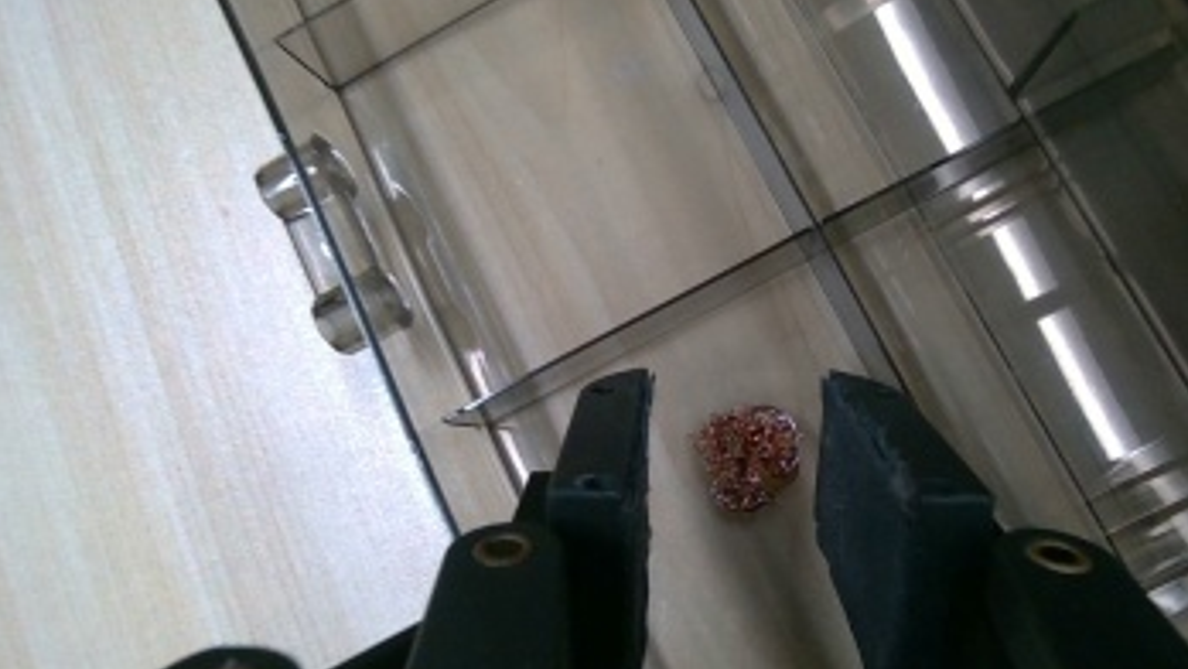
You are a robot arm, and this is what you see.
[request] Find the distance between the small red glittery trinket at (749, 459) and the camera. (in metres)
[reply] Approx. 0.123 m.
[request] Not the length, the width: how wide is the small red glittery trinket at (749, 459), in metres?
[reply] Approx. 0.016 m.
